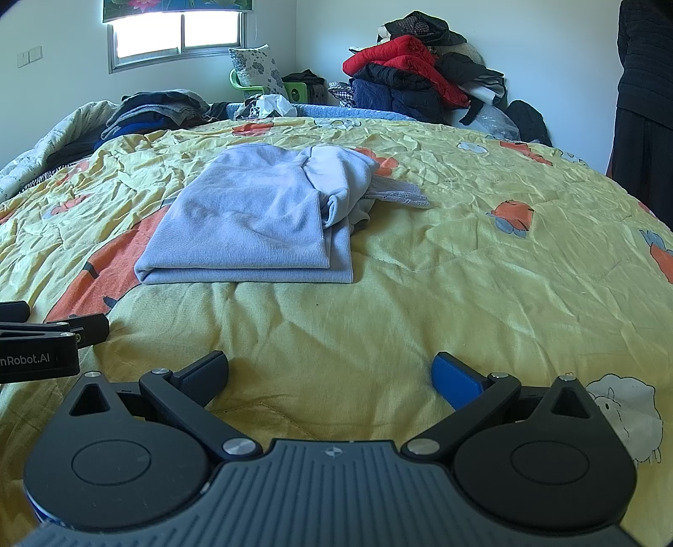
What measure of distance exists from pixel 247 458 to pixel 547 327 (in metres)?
0.184

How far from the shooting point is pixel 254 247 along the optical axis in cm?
18.8

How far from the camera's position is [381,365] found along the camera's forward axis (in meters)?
0.147

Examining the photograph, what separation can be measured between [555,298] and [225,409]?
0.707 ft

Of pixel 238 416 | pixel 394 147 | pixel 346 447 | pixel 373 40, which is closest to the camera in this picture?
pixel 346 447

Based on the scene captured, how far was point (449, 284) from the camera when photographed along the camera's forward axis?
19.3 centimetres

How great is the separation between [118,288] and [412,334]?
0.201 metres

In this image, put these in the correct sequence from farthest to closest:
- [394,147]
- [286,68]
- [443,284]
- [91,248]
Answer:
[286,68] > [394,147] > [91,248] > [443,284]

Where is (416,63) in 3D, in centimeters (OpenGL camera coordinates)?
(40.8, 105.4, -121.1)

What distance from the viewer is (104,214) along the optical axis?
0.294 meters

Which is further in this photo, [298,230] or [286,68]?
[286,68]

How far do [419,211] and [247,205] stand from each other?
15.0cm

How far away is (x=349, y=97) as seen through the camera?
143.1cm

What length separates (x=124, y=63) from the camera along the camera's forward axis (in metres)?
1.340

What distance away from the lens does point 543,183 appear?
15.00 inches

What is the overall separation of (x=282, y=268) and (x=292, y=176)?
0.360ft

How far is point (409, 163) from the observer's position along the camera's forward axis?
1.276 feet

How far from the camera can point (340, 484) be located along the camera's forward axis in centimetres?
4.5

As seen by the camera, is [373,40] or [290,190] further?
[373,40]

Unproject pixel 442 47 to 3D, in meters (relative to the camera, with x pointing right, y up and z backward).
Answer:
(0.612, 1.295, -1.294)

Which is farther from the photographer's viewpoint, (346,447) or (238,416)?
(238,416)

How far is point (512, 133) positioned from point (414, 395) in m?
1.693

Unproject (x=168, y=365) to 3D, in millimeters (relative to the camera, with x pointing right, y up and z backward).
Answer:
(-85, -44, -144)
